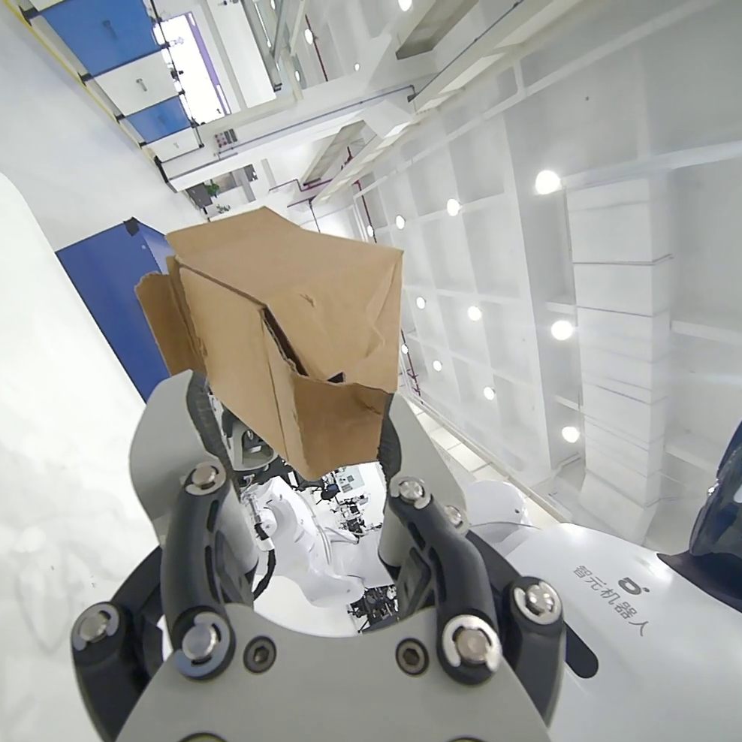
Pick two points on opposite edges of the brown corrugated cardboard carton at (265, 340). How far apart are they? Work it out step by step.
True size ≈ 10.1 cm
Opposite edges: (241, 419), (301, 229)
Apparent size = √((301 - 241)² + (419 - 229)²) = 199 px
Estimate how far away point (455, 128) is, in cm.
417.0
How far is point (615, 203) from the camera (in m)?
2.766
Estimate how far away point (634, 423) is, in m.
3.358
